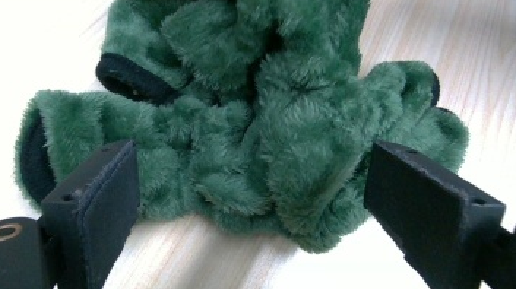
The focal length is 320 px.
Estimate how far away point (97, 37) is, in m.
0.182
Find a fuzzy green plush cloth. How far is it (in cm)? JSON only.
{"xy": [265, 132], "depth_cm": 10.9}
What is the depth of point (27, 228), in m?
0.062
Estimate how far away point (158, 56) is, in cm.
14.0
